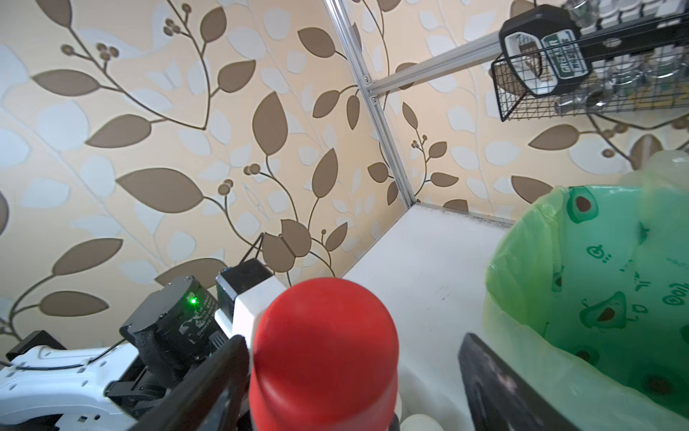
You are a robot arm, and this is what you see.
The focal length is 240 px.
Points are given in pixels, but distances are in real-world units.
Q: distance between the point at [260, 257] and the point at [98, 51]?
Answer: 531 mm
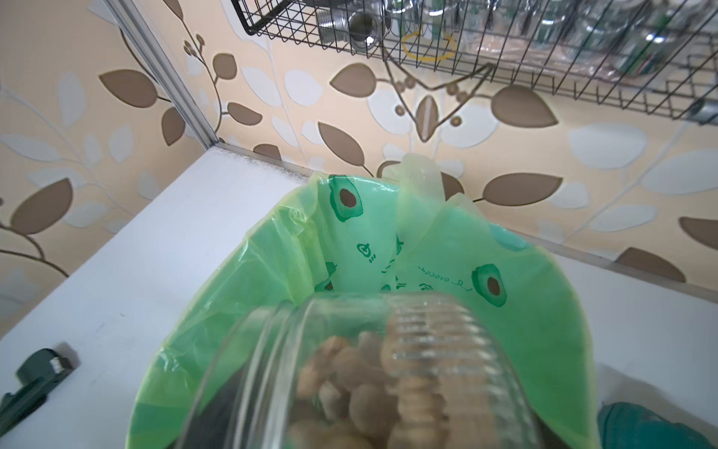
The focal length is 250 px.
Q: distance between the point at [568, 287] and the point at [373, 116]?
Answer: 369 mm
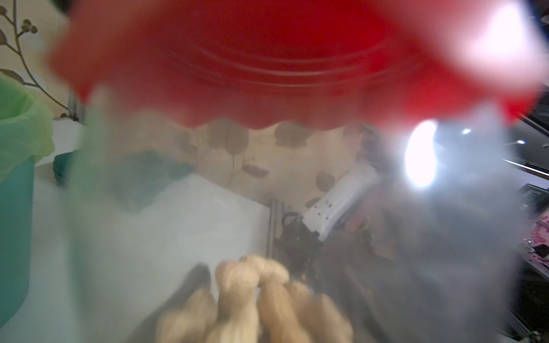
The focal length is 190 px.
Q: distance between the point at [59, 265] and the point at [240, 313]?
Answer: 409 mm
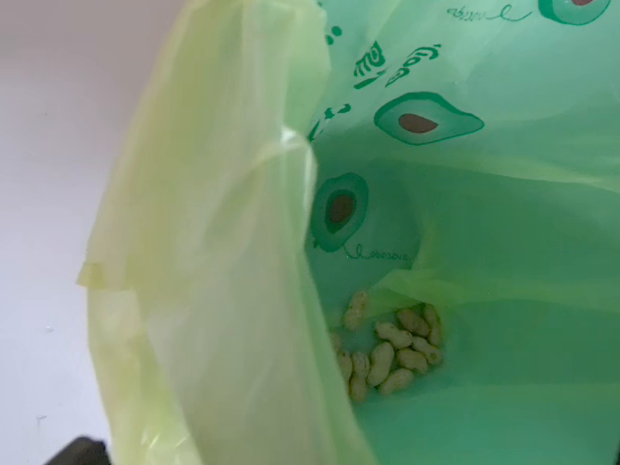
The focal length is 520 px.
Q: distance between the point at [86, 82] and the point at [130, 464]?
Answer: 259 mm
